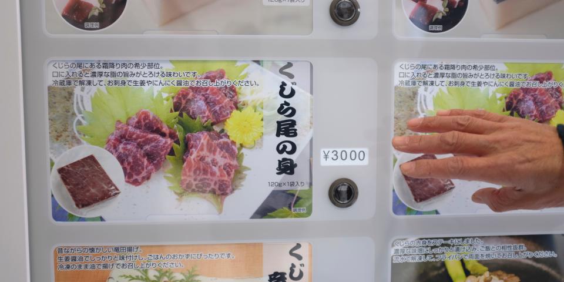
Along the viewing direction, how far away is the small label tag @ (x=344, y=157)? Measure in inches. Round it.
around 18 in
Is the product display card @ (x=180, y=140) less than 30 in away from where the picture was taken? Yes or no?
yes
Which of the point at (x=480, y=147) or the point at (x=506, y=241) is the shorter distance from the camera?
the point at (x=480, y=147)
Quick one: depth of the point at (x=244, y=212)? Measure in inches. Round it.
around 18 in
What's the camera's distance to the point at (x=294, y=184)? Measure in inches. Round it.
around 18 in
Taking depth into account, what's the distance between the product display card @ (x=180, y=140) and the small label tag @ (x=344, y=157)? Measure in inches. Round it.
around 7 in
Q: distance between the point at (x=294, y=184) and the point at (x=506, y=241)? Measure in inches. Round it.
around 9 in
